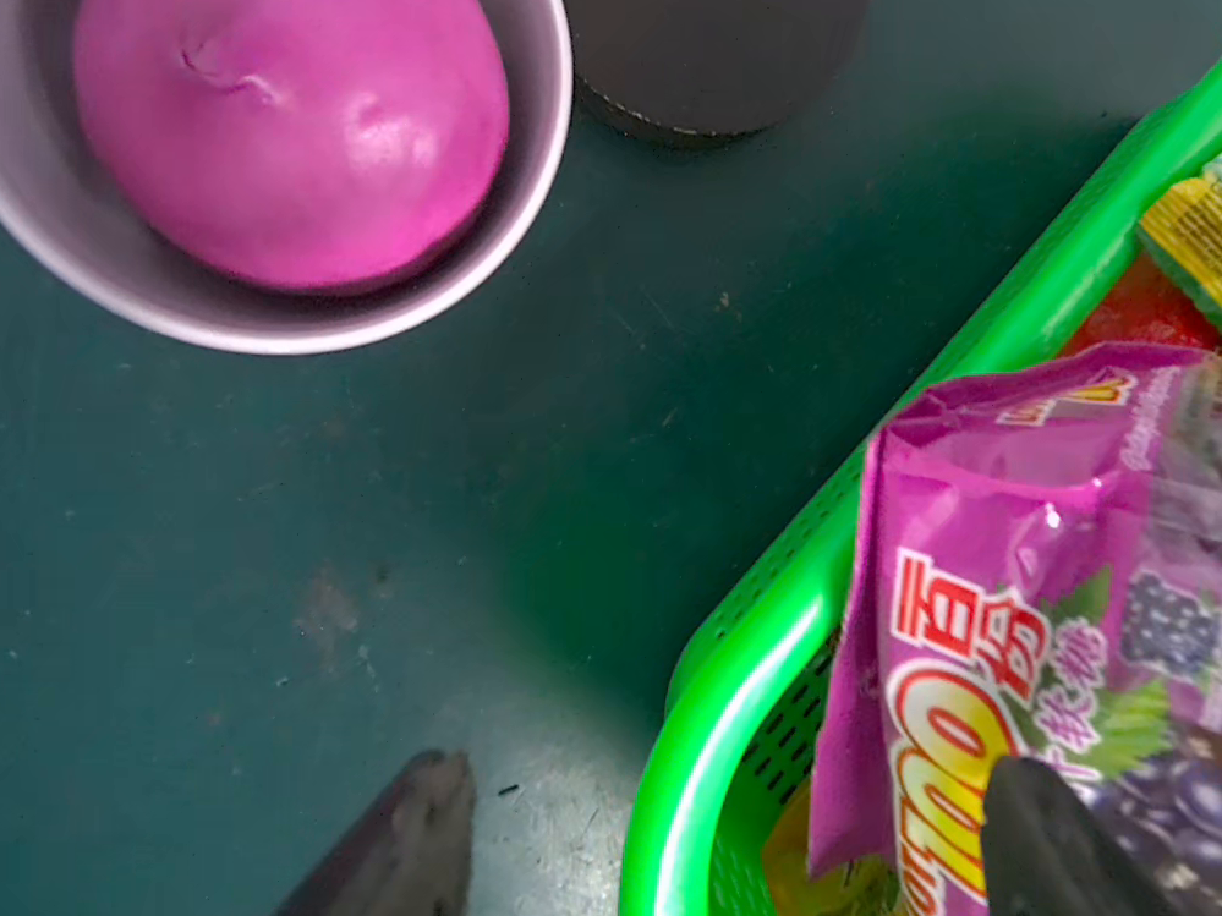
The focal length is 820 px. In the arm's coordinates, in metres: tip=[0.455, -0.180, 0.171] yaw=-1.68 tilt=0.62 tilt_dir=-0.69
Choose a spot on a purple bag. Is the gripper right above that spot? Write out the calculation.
Purple bag: at (1154, 535)
Spot straight below the gripper: (534, 547)
Offset right in the image ≈ 0.088 m
Offset up in the image ≈ 0.020 m
Image right, in the arm's axes = (cos(yaw), sin(yaw)) = (cos(-1.68), sin(-1.68)) = (-0.109, -0.994)
Image up, in the arm's axes = (-sin(yaw), cos(yaw)) = (0.994, -0.109)
Move = offset right × image right + offset up × image up = 0.088 × (-0.109, -0.994) + 0.020 × (0.994, -0.109) = (0.010, -0.090) m
Goal = tip + move = (0.455, -0.180) + (0.010, -0.090) = (0.465, -0.270) m
Distance to move = √(0.010² + (-0.090)²) = 0.091 m
Lined up (within 0.02 m)? 0.091 ≥ 0.02, so no
